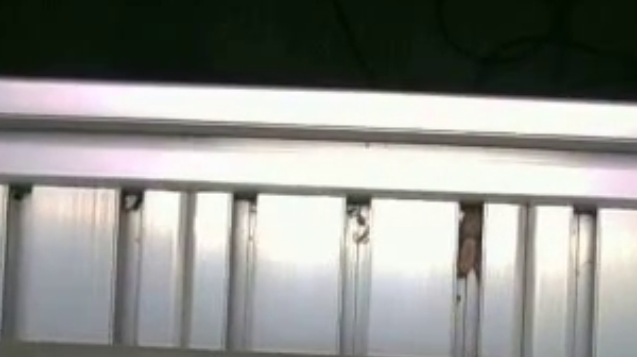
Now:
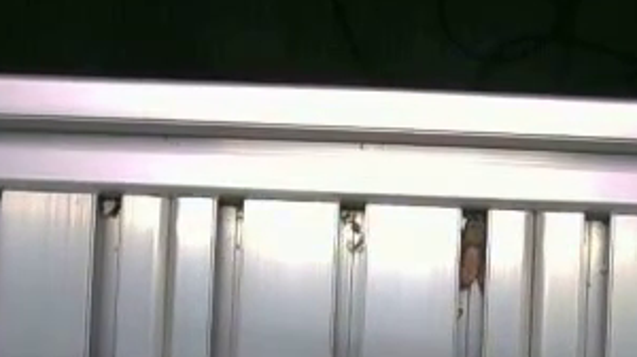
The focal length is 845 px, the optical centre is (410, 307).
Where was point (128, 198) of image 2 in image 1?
[149, 193]
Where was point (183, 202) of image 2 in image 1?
[201, 197]
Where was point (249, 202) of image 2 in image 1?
[262, 197]
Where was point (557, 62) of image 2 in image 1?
[553, 64]
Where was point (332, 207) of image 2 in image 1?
[339, 201]
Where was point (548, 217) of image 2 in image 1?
[540, 211]
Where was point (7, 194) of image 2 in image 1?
[37, 189]
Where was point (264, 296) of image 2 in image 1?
[276, 284]
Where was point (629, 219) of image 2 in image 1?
[615, 213]
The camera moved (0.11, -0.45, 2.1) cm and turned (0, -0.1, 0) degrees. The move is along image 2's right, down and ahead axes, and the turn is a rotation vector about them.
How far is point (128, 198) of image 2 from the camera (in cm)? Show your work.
Match in image 1: (149, 193)
Lens distortion: small
Without the rotation = (149, 193) rotated by (0, 0.1, 0) degrees = (151, 193)
Shift in x = 151 − 128 = 23 px
Pixels from centre = 151 − 410 = -259 px
Depth = (focal length × move right − pixels from centre × move ahead) / shift = (845 × 0.11 − (-259) × 2.1) / 23 = (92.95 − (-543.9)) / 23 = 636.85 / 23 = 27.7 cm
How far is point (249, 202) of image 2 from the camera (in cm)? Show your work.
Match in image 1: (262, 197)
Lens distortion: small
Without the rotation = (262, 197) rotated by (0, 0.1, 0) degrees = (264, 197)
Shift in x = 264 − 249 = 15 px
Pixels from centre = 264 − 410 = -146 px
Depth = (focal length × move right − pixels from centre × move ahead) / shift = (845 × 0.11 − (-146) × 2.1) / 15 = (92.95 − (-306.6)) / 15 = 399.55 / 15 = 26.6 cm
